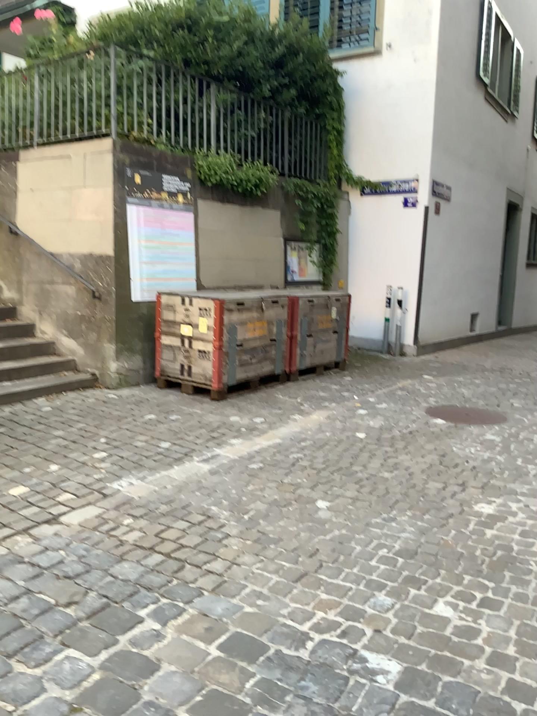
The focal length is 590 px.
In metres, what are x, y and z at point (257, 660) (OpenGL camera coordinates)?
(-0.03, -0.99, -1.89)

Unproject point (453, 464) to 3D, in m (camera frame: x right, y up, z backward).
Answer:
(1.17, -0.72, -3.75)

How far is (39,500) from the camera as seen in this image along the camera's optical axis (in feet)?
10.2

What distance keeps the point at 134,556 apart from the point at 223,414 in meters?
2.45

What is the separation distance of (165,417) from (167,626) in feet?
9.09

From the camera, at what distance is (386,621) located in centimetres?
208

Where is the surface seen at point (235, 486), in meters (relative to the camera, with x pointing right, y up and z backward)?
(-0.18, -0.77, -3.37)

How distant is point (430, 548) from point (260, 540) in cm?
76

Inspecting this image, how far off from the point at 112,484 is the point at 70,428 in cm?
109

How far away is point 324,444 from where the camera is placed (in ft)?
13.7

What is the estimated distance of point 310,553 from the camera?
2.58m

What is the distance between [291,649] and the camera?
195cm

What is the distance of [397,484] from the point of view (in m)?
3.42

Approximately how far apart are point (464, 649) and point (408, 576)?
0.48 metres

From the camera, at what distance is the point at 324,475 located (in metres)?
3.56

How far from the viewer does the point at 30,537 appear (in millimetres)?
2729

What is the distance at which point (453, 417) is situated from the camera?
4.88m
